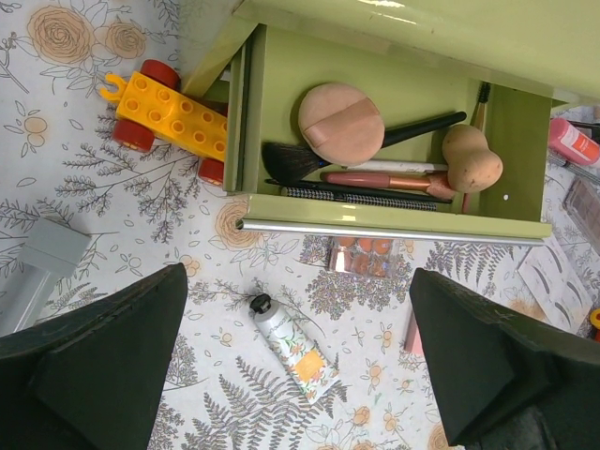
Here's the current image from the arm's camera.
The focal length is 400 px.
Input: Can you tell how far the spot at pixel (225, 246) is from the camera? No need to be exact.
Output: 33 centimetres
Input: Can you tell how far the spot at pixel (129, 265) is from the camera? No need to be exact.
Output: 30 centimetres
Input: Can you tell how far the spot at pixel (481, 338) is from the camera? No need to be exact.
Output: 9 centimetres
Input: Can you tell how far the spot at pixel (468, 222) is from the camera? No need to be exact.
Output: 26 centimetres
